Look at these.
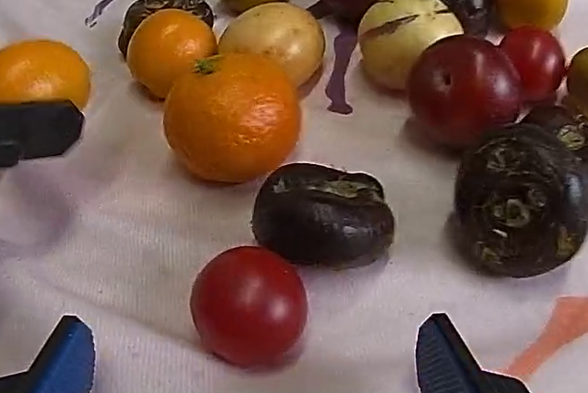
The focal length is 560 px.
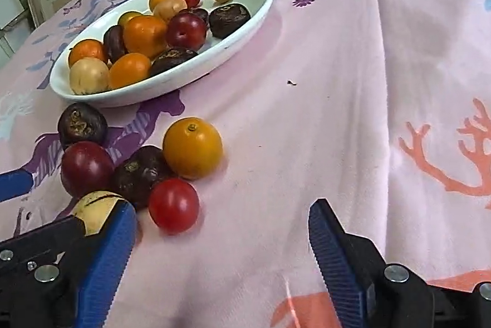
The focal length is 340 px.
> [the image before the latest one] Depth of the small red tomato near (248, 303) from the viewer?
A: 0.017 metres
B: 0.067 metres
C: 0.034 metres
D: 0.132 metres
D
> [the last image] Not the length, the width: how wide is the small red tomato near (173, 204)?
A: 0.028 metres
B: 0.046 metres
A
